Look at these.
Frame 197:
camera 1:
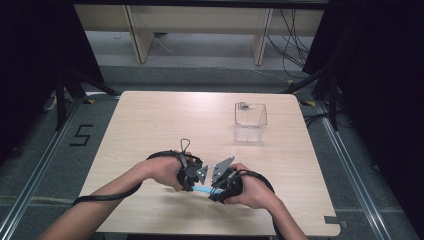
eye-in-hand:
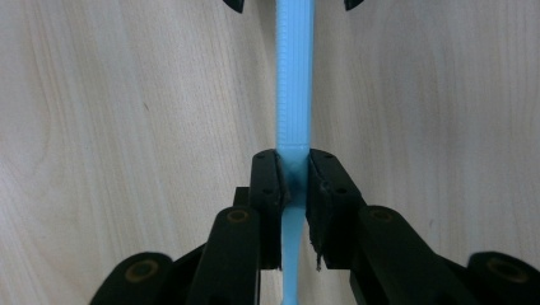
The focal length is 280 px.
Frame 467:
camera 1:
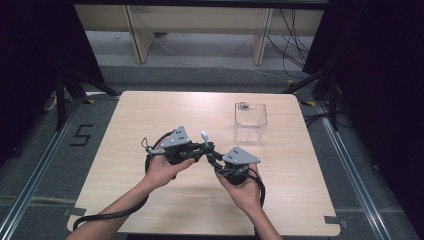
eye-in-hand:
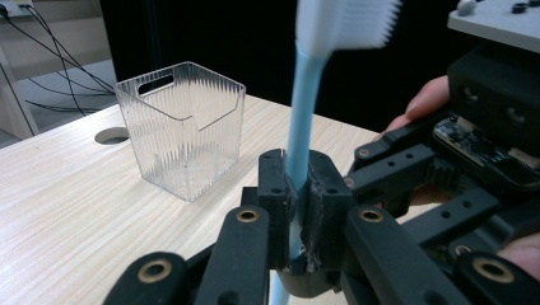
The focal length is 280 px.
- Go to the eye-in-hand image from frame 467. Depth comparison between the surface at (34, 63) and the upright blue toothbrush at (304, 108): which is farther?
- The surface at (34, 63)
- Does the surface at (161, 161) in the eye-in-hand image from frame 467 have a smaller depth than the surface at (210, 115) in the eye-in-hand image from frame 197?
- No
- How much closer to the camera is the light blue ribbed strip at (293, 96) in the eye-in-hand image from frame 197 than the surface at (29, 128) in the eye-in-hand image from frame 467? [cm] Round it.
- 128 centimeters
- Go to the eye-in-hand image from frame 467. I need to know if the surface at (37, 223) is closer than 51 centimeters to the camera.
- Yes
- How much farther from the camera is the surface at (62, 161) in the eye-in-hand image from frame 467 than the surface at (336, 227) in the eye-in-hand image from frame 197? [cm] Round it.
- 27 centimeters
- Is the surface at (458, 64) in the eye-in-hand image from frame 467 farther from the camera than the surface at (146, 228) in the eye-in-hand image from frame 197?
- No
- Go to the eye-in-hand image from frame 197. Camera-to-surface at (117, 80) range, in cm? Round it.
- 14 centimeters
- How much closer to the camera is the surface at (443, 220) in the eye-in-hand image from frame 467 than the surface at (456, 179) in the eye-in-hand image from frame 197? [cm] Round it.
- 3 centimeters
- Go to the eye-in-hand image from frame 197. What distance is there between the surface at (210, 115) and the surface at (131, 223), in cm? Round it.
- 7 centimeters
